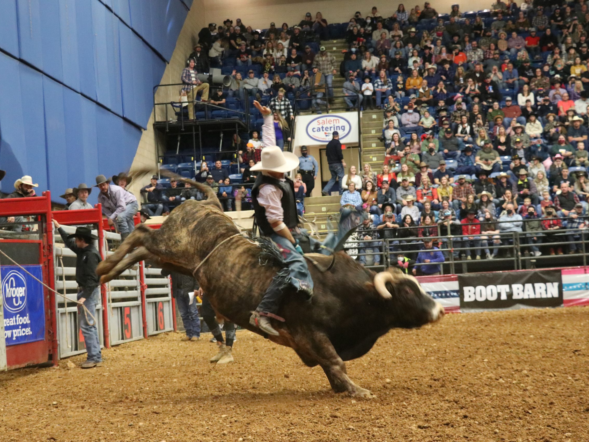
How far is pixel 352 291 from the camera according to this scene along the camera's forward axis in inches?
231

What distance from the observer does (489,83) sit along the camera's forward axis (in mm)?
21296

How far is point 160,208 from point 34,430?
13.1 m

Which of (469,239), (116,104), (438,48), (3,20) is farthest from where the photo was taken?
(438,48)

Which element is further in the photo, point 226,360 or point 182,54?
point 182,54

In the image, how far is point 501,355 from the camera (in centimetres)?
770

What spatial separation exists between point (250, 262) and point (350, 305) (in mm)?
1002

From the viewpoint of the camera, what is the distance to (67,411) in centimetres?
549

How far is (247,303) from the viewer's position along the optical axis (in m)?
5.98

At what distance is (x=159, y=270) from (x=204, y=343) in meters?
3.11

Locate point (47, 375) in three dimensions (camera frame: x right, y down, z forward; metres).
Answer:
(-2.88, 1.81, 7.73)

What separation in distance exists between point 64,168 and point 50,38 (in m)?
2.94

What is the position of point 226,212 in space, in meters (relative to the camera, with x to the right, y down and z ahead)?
(-1.88, -0.23, 18.38)

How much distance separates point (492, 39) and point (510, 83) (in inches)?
107

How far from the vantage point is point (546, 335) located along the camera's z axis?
9.25 meters

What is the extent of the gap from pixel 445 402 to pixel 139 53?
18.4 metres

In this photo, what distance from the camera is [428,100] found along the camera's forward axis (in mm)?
21351

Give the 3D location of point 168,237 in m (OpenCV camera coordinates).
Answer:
(-1.24, 0.16, 6.54)

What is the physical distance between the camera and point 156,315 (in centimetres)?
1310

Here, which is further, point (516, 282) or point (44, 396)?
point (516, 282)

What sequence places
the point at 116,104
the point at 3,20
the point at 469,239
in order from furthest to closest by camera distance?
the point at 116,104, the point at 469,239, the point at 3,20

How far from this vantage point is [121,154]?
19.1 metres

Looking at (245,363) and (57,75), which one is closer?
(245,363)
